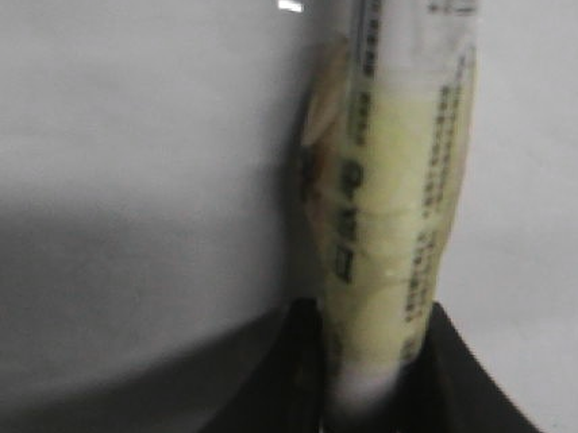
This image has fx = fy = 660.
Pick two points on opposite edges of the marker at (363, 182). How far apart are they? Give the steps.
Real size: about 2.3 cm
Edge pixels: (304, 175), (457, 194)
Size in pixels = sqrt((457 - 304)^2 + (194 - 175)^2) = 154 px
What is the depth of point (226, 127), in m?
0.107
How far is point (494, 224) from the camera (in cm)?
12.5
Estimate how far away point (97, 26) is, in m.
0.098
